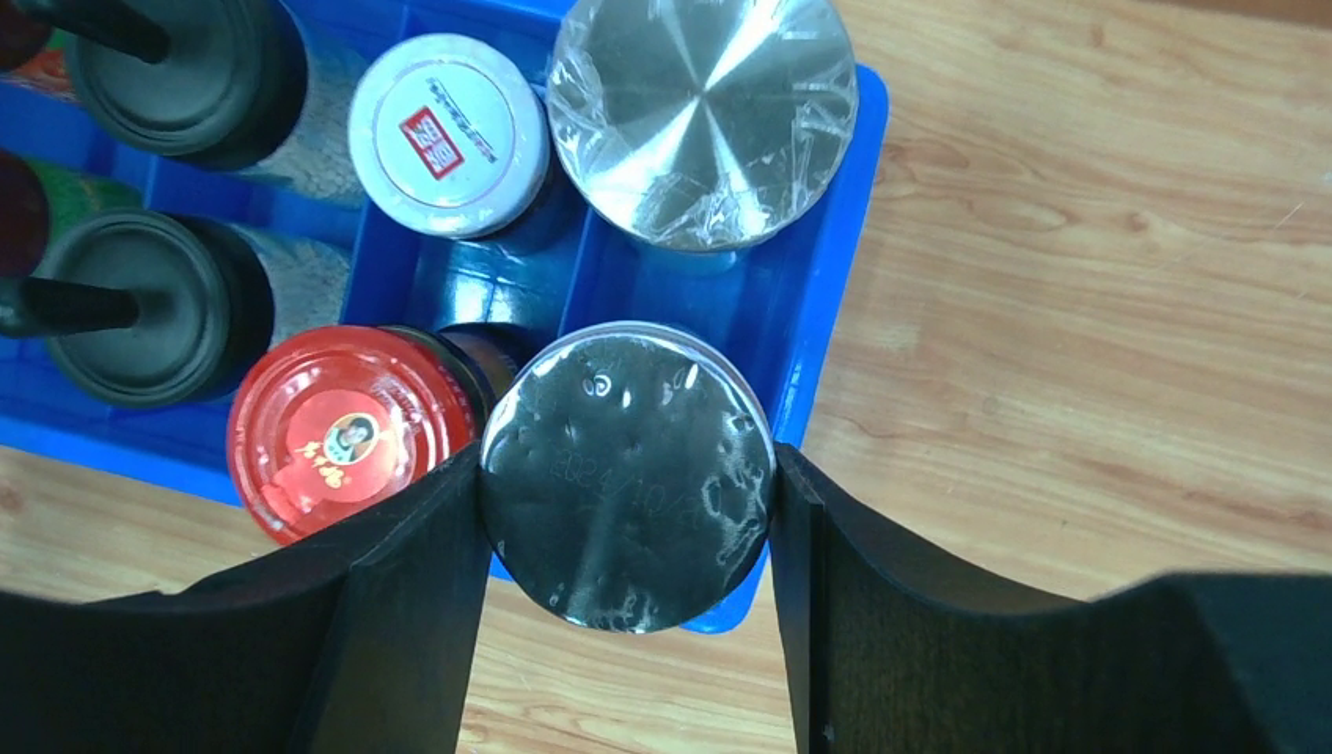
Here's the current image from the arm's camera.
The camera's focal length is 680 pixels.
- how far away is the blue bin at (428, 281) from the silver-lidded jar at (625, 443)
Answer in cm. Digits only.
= 21.9
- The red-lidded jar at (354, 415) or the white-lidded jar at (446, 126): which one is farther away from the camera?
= white-lidded jar
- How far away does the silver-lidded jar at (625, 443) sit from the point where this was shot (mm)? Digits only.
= 124
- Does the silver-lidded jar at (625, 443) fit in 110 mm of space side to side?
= Yes
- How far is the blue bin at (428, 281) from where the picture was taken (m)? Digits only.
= 0.310
